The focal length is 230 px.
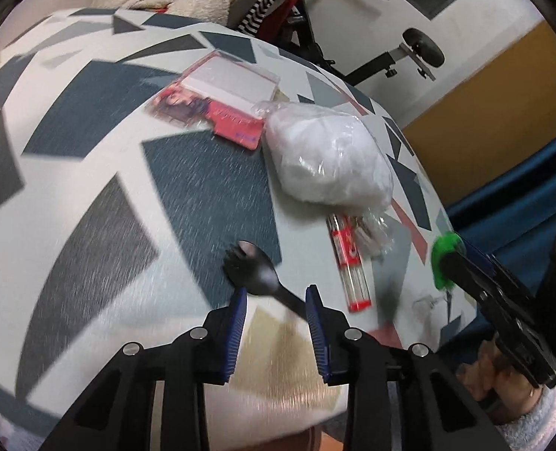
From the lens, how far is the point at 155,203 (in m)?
0.125

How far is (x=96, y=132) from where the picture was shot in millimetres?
119

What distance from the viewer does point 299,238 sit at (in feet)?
0.561

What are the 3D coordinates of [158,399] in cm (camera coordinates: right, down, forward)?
(-6.2, 9.0, 8.1)

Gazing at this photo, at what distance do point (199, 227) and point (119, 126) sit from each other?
105 millimetres

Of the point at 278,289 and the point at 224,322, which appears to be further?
the point at 278,289

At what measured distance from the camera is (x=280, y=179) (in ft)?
0.540

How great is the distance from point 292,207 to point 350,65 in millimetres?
1197

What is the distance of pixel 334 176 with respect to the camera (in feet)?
0.488

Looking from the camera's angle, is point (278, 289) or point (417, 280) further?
point (417, 280)

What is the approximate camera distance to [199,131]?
0.167m

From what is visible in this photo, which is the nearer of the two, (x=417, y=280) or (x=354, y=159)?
(x=354, y=159)

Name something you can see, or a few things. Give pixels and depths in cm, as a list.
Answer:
- black plastic spork (256, 273): 13.4 cm
- red card (220, 96): 19.1 cm

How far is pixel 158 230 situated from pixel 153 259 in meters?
0.018

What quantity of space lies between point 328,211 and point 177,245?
129 mm

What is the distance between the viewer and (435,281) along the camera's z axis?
0.128 metres

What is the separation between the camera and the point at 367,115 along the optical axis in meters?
0.417

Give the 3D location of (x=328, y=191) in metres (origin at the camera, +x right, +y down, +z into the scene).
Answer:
(0.036, -0.024, 0.159)
